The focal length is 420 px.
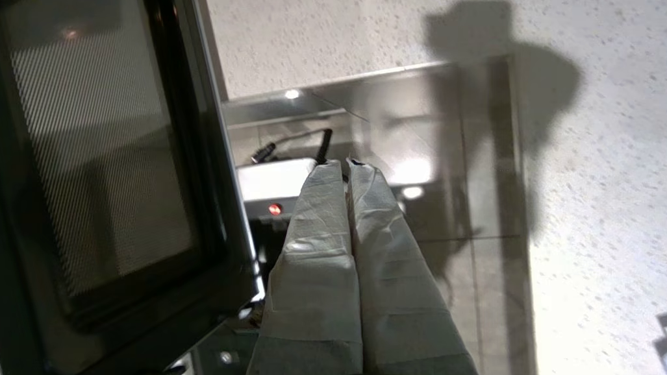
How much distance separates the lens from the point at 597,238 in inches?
14.68

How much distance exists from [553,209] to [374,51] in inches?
8.50

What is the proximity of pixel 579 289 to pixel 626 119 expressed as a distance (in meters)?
0.15

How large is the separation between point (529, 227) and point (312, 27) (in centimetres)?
27.6

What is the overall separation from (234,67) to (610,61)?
1.112ft

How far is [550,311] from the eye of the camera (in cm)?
38.8

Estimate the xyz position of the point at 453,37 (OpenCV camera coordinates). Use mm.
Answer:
(106, -135, 385)

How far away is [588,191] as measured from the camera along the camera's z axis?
372 millimetres

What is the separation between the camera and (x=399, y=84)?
15.72 inches

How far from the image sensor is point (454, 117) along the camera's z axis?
15.44 inches

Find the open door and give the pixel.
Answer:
[94,157]

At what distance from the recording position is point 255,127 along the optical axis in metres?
0.44

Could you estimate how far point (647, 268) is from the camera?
36.6cm

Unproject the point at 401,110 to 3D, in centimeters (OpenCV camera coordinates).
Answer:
(6.3, -7.2, 40.2)

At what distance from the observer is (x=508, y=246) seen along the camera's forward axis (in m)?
0.39
